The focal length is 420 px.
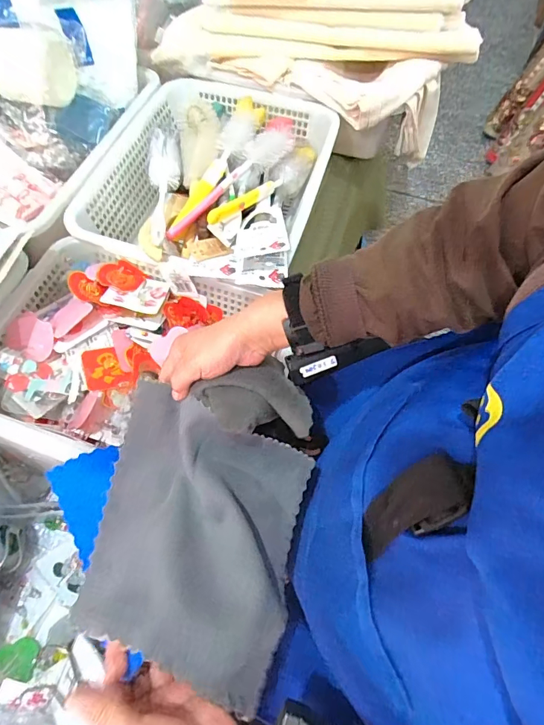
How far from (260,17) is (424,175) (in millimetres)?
916

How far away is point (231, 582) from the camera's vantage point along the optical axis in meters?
0.371

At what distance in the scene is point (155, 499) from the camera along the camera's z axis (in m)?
0.422

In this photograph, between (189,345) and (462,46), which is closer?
(189,345)

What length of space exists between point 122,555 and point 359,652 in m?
0.228

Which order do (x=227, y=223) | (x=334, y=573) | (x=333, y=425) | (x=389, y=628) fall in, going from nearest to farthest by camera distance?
(x=389, y=628) < (x=334, y=573) < (x=333, y=425) < (x=227, y=223)

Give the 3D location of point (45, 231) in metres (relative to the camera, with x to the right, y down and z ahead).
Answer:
(-0.332, -0.191, 0.622)

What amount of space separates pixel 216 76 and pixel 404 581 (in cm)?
91.1

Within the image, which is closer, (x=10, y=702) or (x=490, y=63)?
(x=10, y=702)

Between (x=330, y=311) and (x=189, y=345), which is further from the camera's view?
(x=189, y=345)

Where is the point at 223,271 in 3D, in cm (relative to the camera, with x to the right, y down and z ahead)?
(-6.8, -12.7, 58.9)

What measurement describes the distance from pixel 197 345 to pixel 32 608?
37.9cm

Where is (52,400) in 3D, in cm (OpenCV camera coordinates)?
(-27.9, 4.9, 54.0)

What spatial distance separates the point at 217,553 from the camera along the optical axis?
0.387m

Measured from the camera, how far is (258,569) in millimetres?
386

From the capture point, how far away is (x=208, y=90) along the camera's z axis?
841 millimetres

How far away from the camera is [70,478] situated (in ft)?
1.488

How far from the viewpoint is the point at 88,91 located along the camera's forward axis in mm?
775

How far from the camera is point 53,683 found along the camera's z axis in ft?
1.333

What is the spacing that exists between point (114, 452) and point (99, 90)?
706mm

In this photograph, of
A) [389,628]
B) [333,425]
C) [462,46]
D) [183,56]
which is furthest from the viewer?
[183,56]

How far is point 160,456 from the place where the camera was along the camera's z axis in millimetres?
437

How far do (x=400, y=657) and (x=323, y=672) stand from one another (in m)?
0.135
